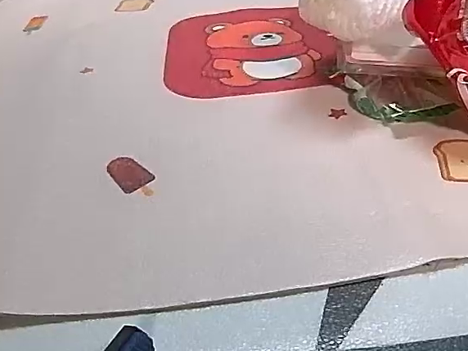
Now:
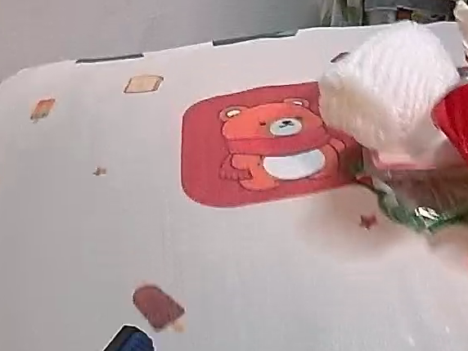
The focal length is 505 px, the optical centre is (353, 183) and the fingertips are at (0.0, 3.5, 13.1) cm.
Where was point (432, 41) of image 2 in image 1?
out of view
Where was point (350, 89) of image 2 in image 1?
out of view
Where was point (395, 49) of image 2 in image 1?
out of view
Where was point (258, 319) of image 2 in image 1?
[226, 187]
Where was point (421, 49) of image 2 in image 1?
out of view
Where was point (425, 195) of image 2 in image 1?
[394, 93]
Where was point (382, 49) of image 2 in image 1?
out of view
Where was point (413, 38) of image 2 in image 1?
out of view
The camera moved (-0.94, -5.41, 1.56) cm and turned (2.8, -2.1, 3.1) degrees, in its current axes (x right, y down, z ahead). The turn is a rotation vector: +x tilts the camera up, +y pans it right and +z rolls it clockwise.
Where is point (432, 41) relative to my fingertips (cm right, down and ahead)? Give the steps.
In image 1: out of view, so can't triangulate
Estimated depth ~ 33.6 cm
Right of the camera ~ 5.4 cm
Down from the camera ~ -9.8 cm
Offset = (right, down, depth) - fingertips = (5.4, -9.8, 33.6) - (0.0, 3.5, 13.1) = (5.4, -13.3, 20.5) cm
Between the fingers? no
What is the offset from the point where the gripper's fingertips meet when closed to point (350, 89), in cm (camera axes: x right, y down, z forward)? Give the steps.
In image 1: out of view, so can't triangulate
Estimated depth ~ 28.0 cm
Right of the camera = (x - centre x) * depth / focal length = (350 - 353) * 28.0 / 505 = -0.2 cm
Down from the camera = (y - centre y) * depth / focal length = (89 - 183) * 28.0 / 505 = -5.2 cm
Offset = (right, down, depth) - fingertips = (-0.2, -5.2, 28.0) - (0.0, 3.5, 13.1) = (-0.2, -8.7, 14.9) cm
Between the fingers? no
